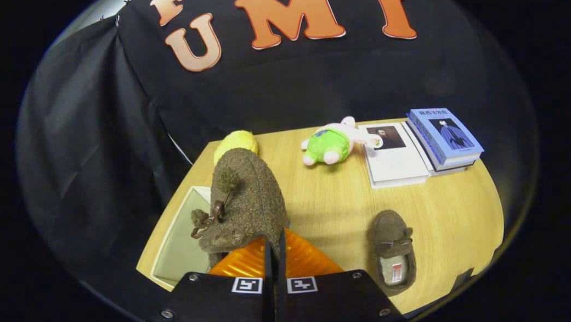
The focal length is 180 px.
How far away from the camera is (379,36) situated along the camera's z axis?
1.443 ft

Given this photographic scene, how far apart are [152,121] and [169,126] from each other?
0.118 metres

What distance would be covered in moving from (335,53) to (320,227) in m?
0.667

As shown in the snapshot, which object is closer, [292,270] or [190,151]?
[292,270]

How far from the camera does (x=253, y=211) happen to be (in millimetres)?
130

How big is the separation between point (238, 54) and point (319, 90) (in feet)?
1.248

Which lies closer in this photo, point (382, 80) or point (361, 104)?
point (382, 80)

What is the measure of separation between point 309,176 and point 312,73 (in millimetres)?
456

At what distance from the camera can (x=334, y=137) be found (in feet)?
1.507

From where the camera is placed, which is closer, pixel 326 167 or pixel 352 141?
pixel 352 141

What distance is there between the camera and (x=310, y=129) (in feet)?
2.338

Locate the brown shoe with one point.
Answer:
(243,203)

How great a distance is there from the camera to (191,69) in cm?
66.3

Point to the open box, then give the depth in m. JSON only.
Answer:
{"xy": [183, 246], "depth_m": 0.301}

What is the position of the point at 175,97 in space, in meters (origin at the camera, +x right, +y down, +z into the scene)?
(-0.593, -0.392, 0.789)

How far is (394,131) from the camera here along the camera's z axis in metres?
0.522

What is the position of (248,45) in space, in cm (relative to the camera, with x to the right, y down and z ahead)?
(-14.0, -52.5, 56.3)

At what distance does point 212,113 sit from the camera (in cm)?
85.0

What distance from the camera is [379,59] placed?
517mm
